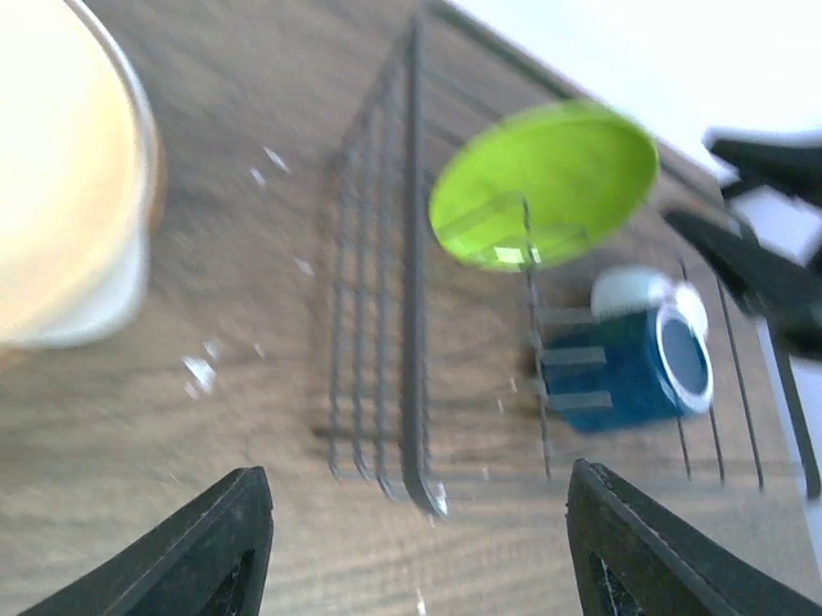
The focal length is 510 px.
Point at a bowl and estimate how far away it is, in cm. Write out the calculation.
Pixel: (537, 189)
Edge pixels: (432, 224), (655, 150)
Size in pixels = √((655 − 432)² + (224 − 150)²) = 235 px
Actual size ≈ 14.6 cm
Distance = focal length × actual size / size in pixels = 510 × 14.6 / 235 = 31.7 cm
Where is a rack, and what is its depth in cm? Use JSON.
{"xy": [443, 416], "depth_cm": 33.3}
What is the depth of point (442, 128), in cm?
41.5
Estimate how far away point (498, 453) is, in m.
0.354
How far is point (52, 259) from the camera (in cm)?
19.1
